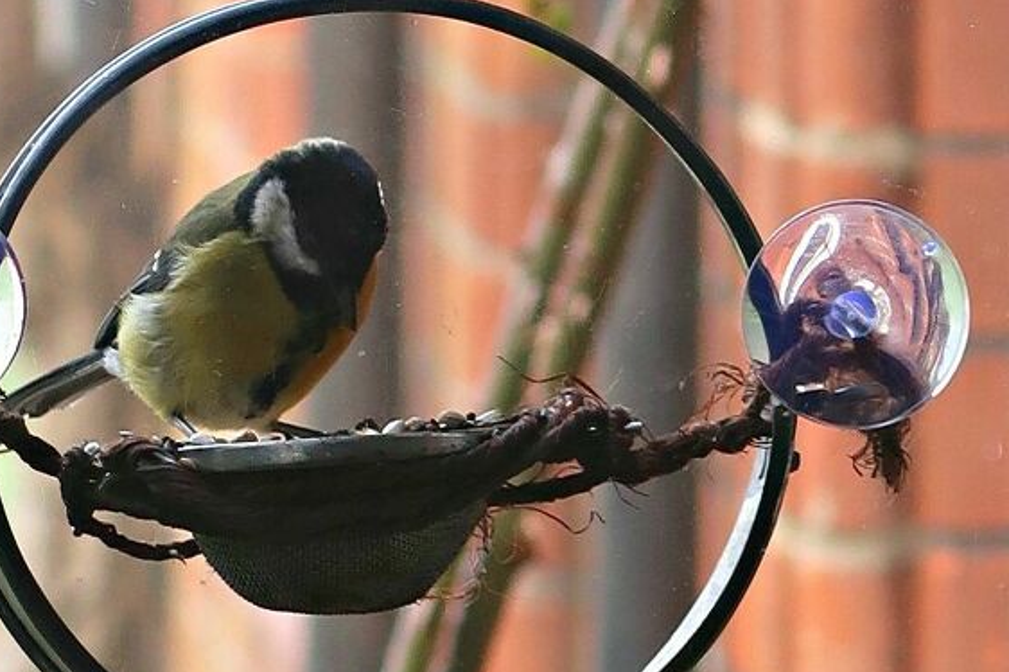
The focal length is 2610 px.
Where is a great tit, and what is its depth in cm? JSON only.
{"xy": [241, 297], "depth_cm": 66.5}
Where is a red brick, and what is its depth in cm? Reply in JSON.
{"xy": [758, 20], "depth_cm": 84.5}
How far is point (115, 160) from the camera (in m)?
0.83
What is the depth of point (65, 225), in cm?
84.0
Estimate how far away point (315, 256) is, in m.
0.65
